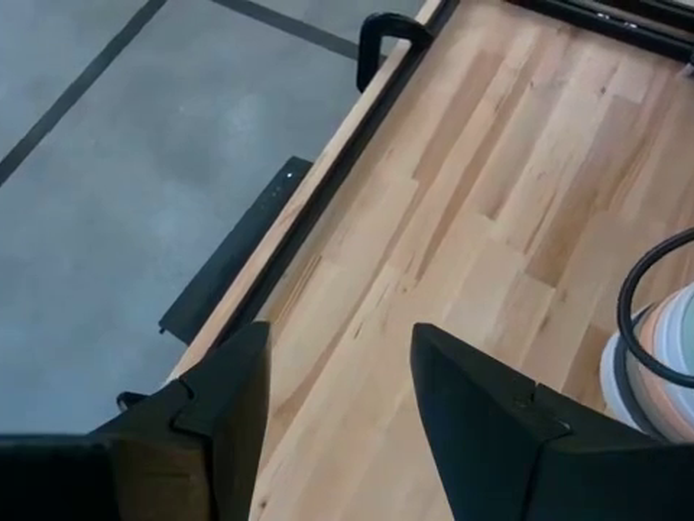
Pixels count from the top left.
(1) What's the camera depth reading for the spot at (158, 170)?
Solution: roughly 157.3 centimetres
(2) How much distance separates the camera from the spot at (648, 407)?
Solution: roughly 39.5 centimetres
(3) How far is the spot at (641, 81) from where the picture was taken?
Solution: roughly 65.5 centimetres
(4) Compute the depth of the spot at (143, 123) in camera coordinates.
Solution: roughly 164.1 centimetres
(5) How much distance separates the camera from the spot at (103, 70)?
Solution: roughly 172.6 centimetres
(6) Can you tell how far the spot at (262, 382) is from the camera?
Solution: roughly 8.8 centimetres
